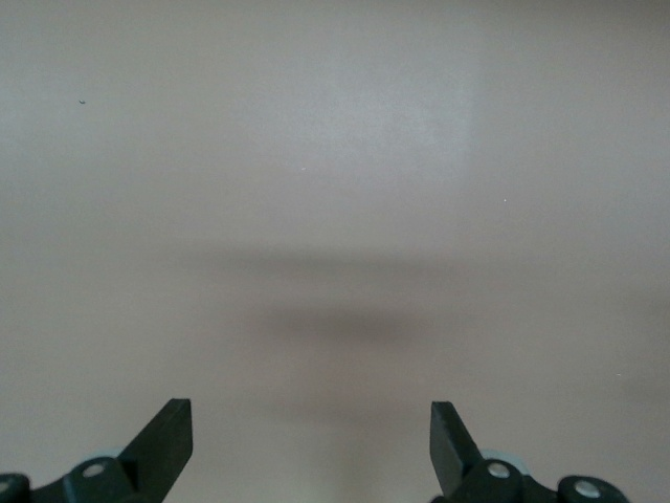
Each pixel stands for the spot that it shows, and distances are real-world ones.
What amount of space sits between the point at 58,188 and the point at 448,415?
615mm

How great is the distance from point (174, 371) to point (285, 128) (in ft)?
1.274

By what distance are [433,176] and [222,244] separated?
0.301 m

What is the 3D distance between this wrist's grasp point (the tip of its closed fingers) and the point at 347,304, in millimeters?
408

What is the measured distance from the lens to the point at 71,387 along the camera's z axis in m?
0.614

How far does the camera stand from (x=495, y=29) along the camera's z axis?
0.494 m

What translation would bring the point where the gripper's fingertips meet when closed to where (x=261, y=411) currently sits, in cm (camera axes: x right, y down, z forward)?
(-10.6, 17.1, 44.5)

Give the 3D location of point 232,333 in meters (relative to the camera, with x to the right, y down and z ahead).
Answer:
(-0.153, 0.112, 0.587)

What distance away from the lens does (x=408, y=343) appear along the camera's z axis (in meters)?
0.579

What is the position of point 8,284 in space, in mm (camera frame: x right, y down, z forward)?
(-480, 41, 586)

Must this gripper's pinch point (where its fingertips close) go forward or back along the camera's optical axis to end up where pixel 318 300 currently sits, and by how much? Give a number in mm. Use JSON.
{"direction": "forward", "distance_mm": 408}

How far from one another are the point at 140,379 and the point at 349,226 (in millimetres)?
389

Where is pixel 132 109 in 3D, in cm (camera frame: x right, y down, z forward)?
(-27.2, -19.3, 53.1)

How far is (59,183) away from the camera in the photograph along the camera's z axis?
555 millimetres

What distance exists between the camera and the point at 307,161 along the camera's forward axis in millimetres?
536

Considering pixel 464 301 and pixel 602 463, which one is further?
pixel 602 463

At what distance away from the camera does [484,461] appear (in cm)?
11.0

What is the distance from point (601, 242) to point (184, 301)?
58.0 cm

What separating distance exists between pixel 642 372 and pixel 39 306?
0.877m

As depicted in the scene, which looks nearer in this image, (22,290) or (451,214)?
(451,214)

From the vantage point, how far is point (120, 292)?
0.582 m

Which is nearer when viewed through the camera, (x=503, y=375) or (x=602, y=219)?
(x=602, y=219)

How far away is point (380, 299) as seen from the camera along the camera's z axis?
568 millimetres

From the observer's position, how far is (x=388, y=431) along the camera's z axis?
607mm

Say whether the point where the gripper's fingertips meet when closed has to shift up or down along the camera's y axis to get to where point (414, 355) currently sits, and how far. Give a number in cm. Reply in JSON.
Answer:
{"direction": "down", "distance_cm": 8.1}
